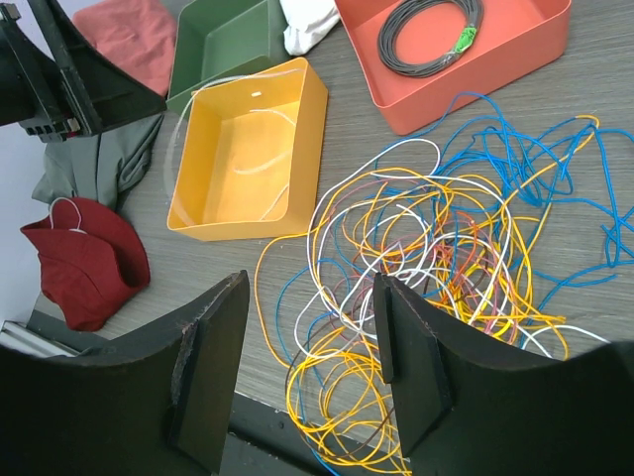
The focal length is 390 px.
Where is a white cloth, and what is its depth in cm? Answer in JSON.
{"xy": [311, 19], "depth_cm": 50.0}
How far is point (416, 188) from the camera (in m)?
0.395
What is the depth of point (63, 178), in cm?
63.1
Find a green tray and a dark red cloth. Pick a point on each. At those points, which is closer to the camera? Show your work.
Green tray: at (228, 39), depth ≈ 63.6 cm
Dark red cloth: at (95, 268), depth ≈ 56.6 cm
Compare the depths: 56.6 < 63.6
Answer: dark red cloth
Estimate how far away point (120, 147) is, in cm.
62.3
